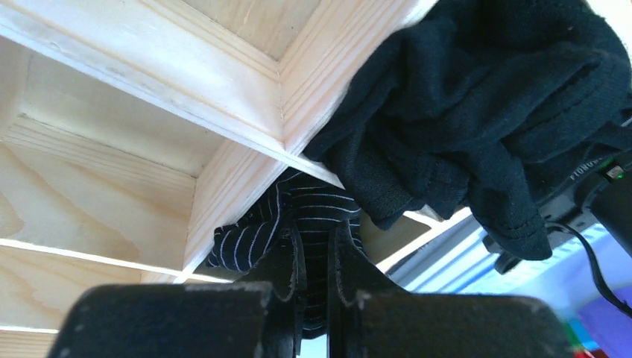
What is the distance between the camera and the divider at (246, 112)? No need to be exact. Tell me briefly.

0.09 m, roughly.

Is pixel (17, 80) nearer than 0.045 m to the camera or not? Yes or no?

No.

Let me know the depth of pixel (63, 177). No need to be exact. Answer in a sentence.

Pixel (63, 177) sits about 0.12 m away.

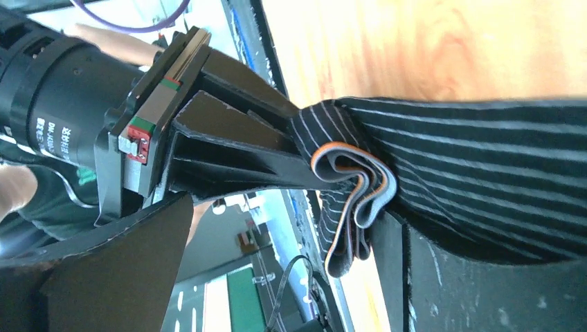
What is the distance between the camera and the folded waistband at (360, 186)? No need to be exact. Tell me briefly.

0.12 m, roughly.

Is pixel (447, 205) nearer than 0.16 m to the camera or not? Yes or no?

Yes.

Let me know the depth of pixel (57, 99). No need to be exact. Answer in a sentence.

Pixel (57, 99) sits about 0.12 m away.

